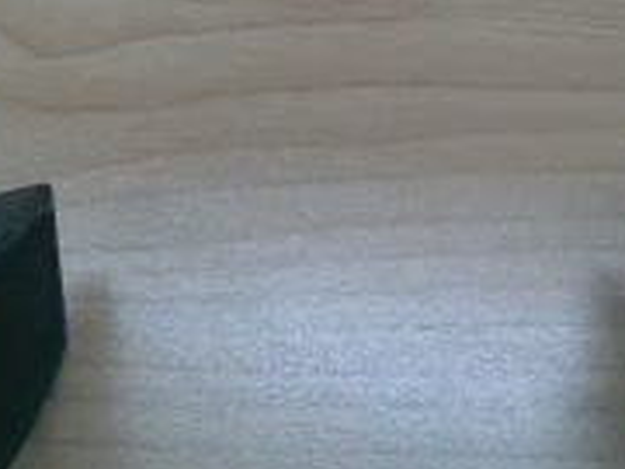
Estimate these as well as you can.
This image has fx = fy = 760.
Q: Let me know the depth of point (12,147). Give it in cm. Round it. Write numbers in words.
A: eleven centimetres
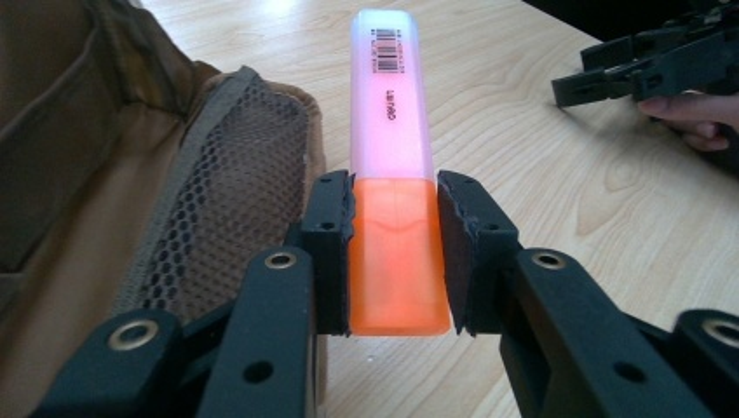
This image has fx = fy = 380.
Q: Let me know the depth of point (553,30). Give it in cm. Round it. Write numbers in words.
A: forty-two centimetres
